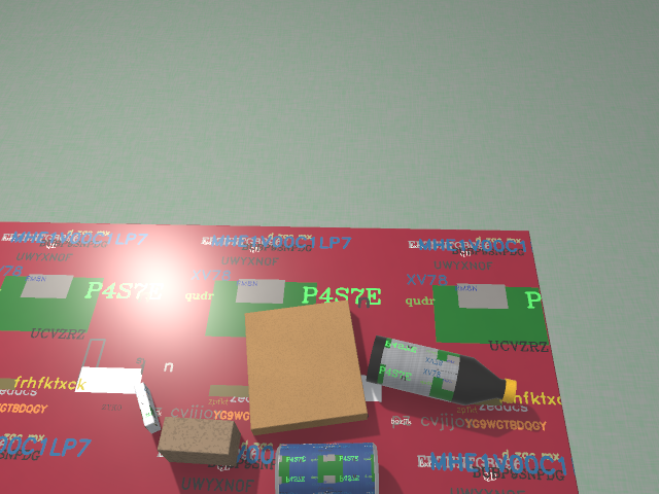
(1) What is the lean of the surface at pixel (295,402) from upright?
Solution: around 90 deg
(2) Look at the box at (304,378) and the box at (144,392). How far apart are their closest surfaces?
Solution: around 12 cm
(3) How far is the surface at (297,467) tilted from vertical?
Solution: around 86 deg
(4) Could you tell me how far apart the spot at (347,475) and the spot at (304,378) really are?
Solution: around 15 cm
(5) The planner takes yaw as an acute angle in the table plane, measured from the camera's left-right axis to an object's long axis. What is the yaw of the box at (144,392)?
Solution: around 66 deg
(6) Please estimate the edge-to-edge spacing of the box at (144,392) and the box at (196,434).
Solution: around 2 cm
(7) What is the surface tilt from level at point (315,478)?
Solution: around 25 deg
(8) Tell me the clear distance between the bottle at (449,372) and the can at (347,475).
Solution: around 8 cm
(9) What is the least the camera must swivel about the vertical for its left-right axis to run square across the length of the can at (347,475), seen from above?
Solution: around 88 deg
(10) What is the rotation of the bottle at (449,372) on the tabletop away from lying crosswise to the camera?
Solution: around 15 deg
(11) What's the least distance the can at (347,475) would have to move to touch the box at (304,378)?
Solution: around 3 cm
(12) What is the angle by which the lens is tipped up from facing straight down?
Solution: around 35 deg
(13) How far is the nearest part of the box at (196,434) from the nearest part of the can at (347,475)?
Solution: around 6 cm
